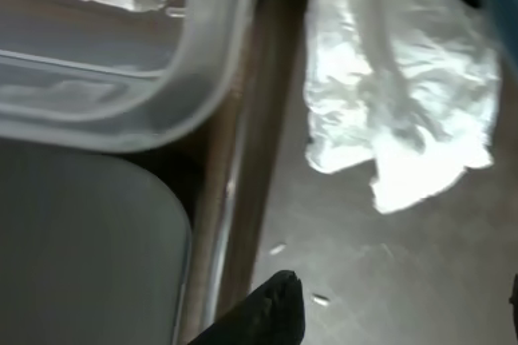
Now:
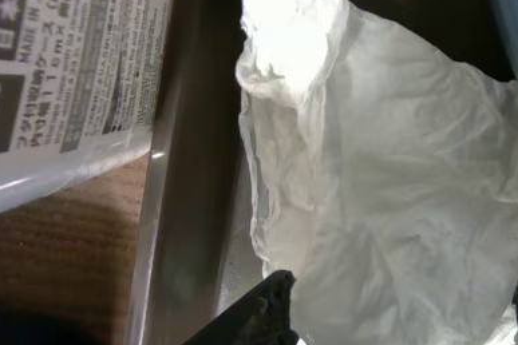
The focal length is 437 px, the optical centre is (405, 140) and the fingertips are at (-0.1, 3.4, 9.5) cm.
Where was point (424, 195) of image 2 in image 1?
[425, 72]
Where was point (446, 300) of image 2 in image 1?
[437, 132]
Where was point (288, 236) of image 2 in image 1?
[330, 95]
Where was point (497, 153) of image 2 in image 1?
[468, 50]
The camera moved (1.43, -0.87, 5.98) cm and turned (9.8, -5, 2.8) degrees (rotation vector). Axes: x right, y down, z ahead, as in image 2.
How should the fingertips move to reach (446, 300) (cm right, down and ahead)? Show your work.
Match in image 1: (437, 132)
Lens distortion: small
With the camera's turn undone = (437, 132) rotated by (-9.8, 5, -2.8) degrees = (478, 205)
Parallax in y = 205 - 300 = -95 px
Pixels from centre = 205 - 140 = 65 px
Depth = (focal length · move down - pixels from centre · move ahead) / parallax = (437 · (-0.87) - 65 · 5.98) / (-95) = (-380.19 - 388.7) / (-95) = -768.89 / (-95) = 8.1 cm
Right of the camera = (x - centre x) · depth / focal length = (446 - 405) · 8.1 / 437 = 0.8 cm
Down from the camera = (y - centre y) · depth / focal length = (300 - 140) · 8.1 / 437 = 3.0 cm
From the fingertips = (right, down, depth) - fingertips = (0.8, 3.0, 8.1) - (-0.1, 3.4, 9.5) = (0.9, -0.4, -1.4) cm
Between the fingers? yes
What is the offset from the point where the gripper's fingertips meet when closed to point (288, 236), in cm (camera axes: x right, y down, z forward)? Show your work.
Match in image 1: (330, 95)
Lens distortion: small
With the camera's turn undone = (330, 95) rotated by (-9.8, 5, -2.8) degrees = (369, 173)
Parallax in x = 369 - 288 = 81 px
Pixels from centre = 369 - 405 = -36 px
Depth = (focal length · move right - pixels from centre · move ahead) / parallax = (437 · 1.43 - (-36) · 5.98) / 81 = (624.91 - (-215.28)) / 81 = 840.19 / 81 = 10.4 cm
Right of the camera = (x - centre x) · depth / focal length = (288 - 405) · 10.4 / 437 = -2.8 cm
Down from the camera = (y - centre y) · depth / focal length = (236 - 140) · 10.4 / 437 = 2.3 cm
From the fingertips = (right, down, depth) - fingertips = (-2.8, 2.3, 10.4) - (-0.1, 3.4, 9.5) = (-2.7, -1.1, 0.9) cm
Between the fingers? maybe
